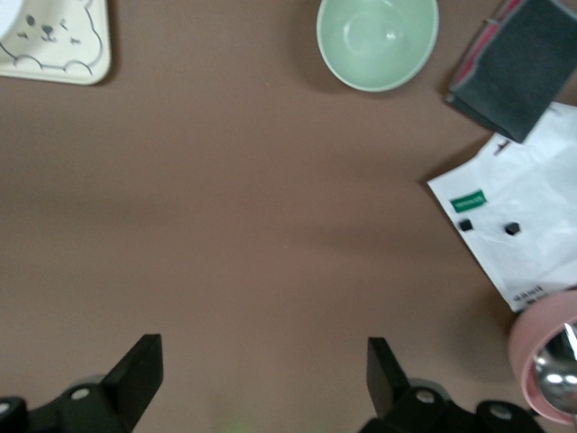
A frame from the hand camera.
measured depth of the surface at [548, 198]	0.461 meters
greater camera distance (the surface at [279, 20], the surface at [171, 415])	the surface at [171, 415]
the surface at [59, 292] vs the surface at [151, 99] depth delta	0.094 meters
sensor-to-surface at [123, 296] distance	0.515 meters
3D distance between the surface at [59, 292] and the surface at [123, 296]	0.093 meters
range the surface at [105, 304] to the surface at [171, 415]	0.237 meters
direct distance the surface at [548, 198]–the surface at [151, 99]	0.527 meters
